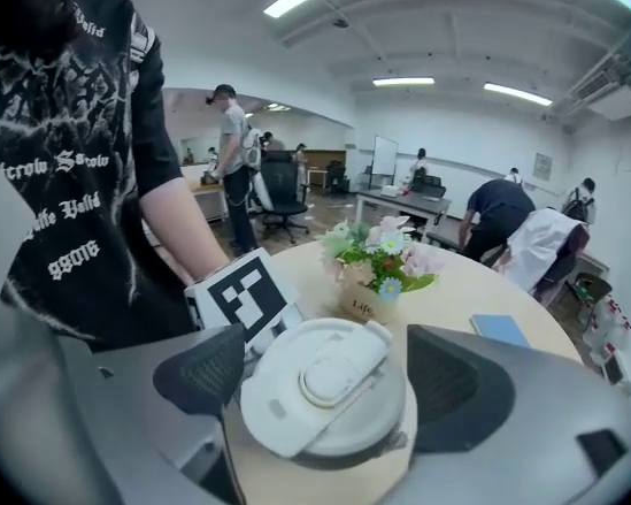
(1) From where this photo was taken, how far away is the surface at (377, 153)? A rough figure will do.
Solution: 3.6 meters.
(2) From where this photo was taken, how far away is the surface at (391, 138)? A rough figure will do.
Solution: 4.0 meters.
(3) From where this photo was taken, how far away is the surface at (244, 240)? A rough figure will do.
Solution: 1.8 meters.
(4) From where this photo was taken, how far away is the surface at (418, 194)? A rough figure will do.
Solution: 2.0 meters.
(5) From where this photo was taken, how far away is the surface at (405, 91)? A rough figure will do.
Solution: 3.2 meters.
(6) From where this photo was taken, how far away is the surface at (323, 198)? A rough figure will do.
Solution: 4.6 meters.
